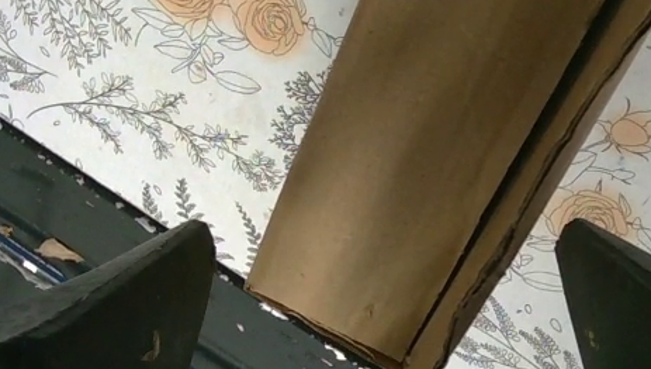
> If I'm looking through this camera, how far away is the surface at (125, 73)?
0.274 meters
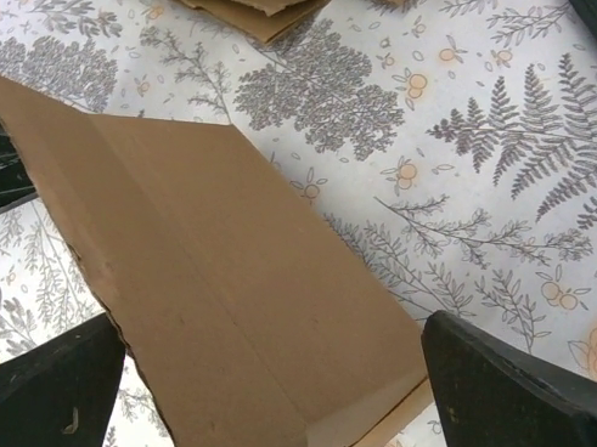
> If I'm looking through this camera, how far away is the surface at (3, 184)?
0.241 meters
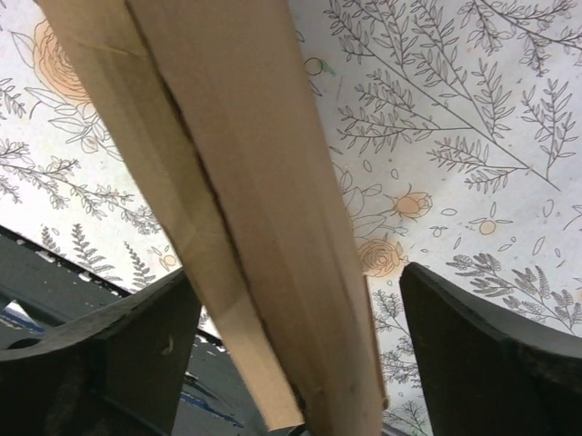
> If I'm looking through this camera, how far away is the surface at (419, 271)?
0.132 meters
